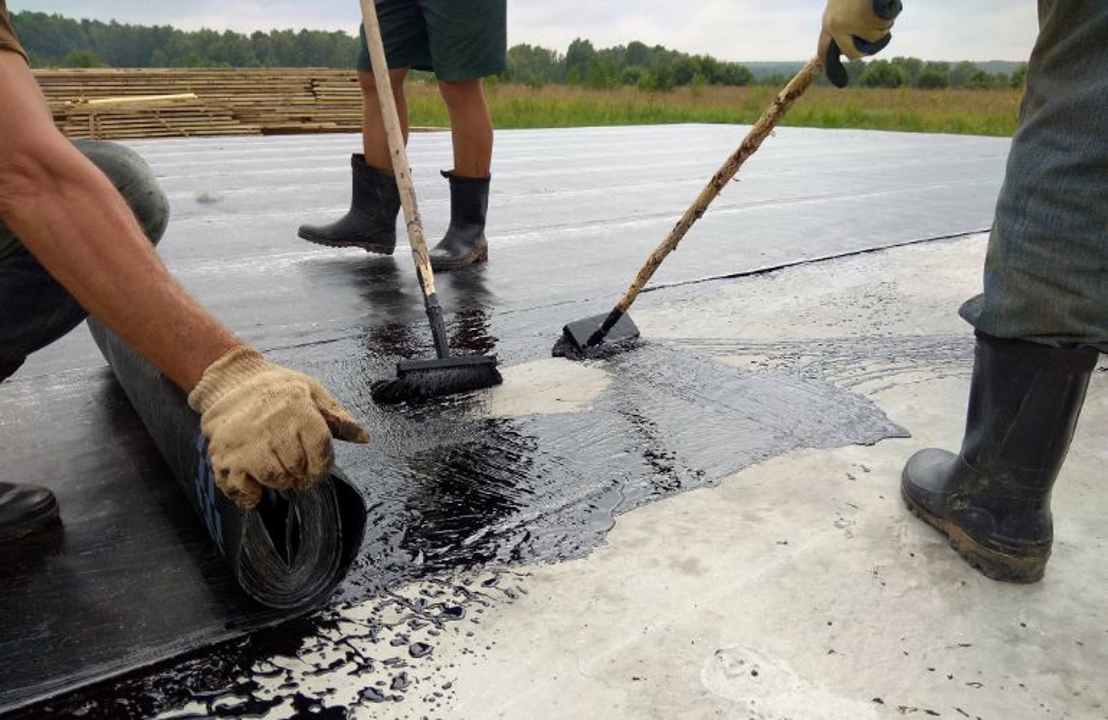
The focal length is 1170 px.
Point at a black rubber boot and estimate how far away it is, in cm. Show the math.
Position in the image: (1005, 457)
Edge pixels: (970, 563), (1039, 344)
Size in the image = sqrt((1039 - 970)^2 + (563 - 344)^2) = 230 px
Actual size ≈ 32.2 cm
Distance from the camera = focal length * actual size / size in the image = 1170 * 32.2 / 230 = 163.8 cm
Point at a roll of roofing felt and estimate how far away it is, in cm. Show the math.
Position in the image: (265, 532)
Edge pixels: (89, 327), (334, 586)
Size in the image = sqrt((334 - 89)^2 + (586 - 327)^2) = 357 px
Actual size ≈ 47.7 cm
Distance from the camera = focal length * actual size / size in the image = 1170 * 47.7 / 357 = 156.3 cm
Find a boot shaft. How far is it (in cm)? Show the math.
Position in the image: (1025, 409)
Edge pixels: (1006, 494), (1039, 344)
Size in the image = sqrt((1039 - 1006)^2 + (494 - 344)^2) = 154 px
Actual size ≈ 21.4 cm
Distance from the camera = focal length * actual size / size in the image = 1170 * 21.4 / 154 = 162.6 cm
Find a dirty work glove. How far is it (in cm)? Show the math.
Position in the image: (266, 425)
Edge pixels: (197, 383), (330, 464)
Size in the image = sqrt((330 - 197)^2 + (464 - 383)^2) = 156 px
Actual size ≈ 19.0 cm
Distance from the camera = focal length * actual size / size in the image = 1170 * 19.0 / 156 = 142.5 cm
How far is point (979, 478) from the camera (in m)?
1.68
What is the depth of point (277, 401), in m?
1.42
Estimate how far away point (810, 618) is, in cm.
150.5
